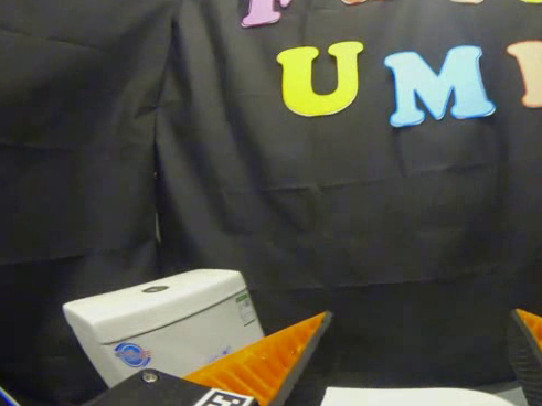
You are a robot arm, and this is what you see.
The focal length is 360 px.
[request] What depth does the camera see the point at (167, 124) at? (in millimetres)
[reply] 1372
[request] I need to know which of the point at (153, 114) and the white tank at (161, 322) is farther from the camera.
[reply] point at (153, 114)
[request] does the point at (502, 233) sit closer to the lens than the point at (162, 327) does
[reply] No.
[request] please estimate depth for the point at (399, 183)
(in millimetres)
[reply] 1063
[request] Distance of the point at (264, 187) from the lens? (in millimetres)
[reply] 1236
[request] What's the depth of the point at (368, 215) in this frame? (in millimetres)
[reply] 1090
